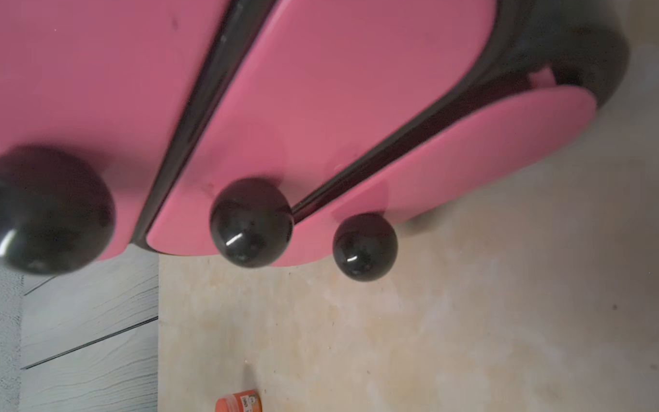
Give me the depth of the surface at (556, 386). Around 114 mm
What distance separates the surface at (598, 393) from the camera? Around 105 mm
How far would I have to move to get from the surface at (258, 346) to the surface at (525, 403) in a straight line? Around 227 mm
